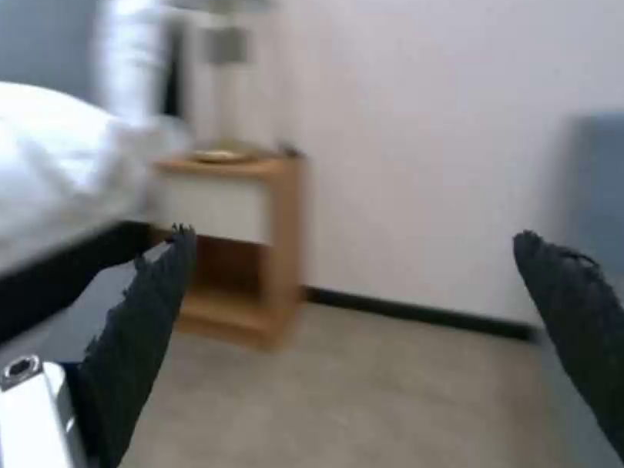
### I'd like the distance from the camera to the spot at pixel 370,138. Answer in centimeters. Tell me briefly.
Relative to the camera, the spot at pixel 370,138 sits at a depth of 129.1 cm.

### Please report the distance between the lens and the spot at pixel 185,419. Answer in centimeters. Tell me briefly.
Measured from the camera, the spot at pixel 185,419 is 95.3 cm away.

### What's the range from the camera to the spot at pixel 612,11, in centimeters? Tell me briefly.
The z-distance from the camera to the spot at pixel 612,11 is 100.3 cm.

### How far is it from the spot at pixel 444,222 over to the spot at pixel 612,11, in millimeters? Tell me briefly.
The distance from the spot at pixel 444,222 to the spot at pixel 612,11 is 622 mm.

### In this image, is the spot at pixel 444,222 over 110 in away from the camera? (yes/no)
no

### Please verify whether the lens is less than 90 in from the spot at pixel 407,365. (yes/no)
yes

